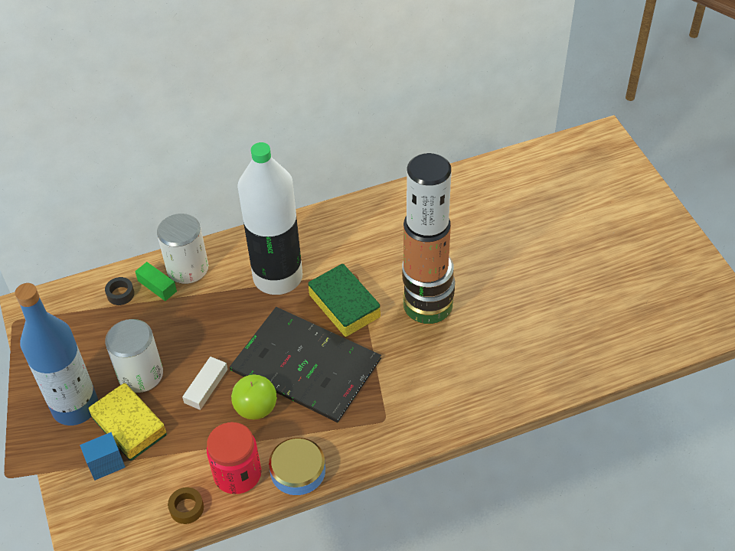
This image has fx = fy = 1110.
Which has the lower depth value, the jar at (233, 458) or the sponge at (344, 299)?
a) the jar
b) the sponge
a
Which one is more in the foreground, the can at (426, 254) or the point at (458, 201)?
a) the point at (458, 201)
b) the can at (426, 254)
b
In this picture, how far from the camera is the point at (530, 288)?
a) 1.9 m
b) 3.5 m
a
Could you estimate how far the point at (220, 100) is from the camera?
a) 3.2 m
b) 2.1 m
b
